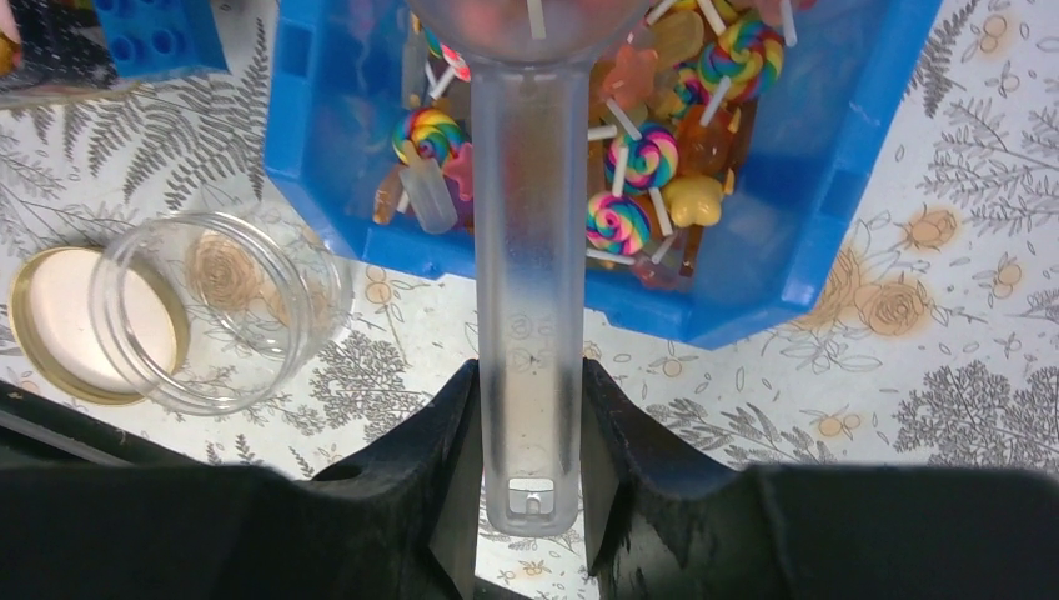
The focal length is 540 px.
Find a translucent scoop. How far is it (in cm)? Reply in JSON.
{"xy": [531, 43], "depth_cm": 10.2}
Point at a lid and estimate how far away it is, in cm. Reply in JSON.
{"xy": [49, 309], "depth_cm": 27.7}
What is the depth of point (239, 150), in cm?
25.1
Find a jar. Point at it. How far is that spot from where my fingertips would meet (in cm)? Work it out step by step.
Where the fingertips would meet: at (531, 373), depth ≈ 14.9 cm
Jar: at (255, 280), depth ≈ 27.0 cm
Ahead = object depth − fingertip depth = 27.0 − 14.9 = 12.1 cm
Right of the fingertips ≈ -13.9 cm
Down from the fingertips ≈ -3.1 cm
Straight-line distance = √(ahead² + right² + down²) = √(12.1² + (-13.9)² + (-3.1)²) = 18.7 cm
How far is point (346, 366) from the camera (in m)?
0.281
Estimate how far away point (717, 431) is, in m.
0.282
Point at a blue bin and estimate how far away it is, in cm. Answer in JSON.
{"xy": [828, 106], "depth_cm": 14.0}
